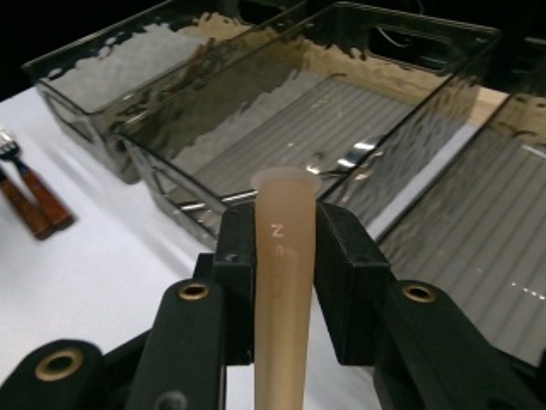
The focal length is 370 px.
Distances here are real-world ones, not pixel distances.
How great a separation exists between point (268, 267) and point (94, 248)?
0.245m

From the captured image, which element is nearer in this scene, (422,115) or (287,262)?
(287,262)

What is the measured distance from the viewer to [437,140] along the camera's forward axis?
0.983ft

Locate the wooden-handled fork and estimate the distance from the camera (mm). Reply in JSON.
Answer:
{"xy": [26, 175], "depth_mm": 340}

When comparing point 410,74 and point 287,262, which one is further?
point 410,74

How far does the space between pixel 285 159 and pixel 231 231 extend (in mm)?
252

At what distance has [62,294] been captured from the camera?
0.255 metres

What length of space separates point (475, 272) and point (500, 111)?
9.8cm

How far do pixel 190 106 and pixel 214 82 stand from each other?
0.093 ft

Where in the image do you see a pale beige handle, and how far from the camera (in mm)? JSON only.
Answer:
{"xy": [284, 282], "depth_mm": 80}

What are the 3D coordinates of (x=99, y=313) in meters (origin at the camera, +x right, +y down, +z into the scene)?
(-0.117, 0.073, 0.243)

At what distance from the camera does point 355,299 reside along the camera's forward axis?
0.069 meters

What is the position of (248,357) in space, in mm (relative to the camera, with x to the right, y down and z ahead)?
(-5, 29, 71)

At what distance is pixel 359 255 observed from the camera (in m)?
0.071

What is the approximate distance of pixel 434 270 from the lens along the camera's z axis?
24.2cm

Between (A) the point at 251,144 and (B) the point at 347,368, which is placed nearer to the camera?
(B) the point at 347,368

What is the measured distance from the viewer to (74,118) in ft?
1.042

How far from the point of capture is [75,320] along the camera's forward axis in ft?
0.789

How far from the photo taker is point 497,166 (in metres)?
0.298
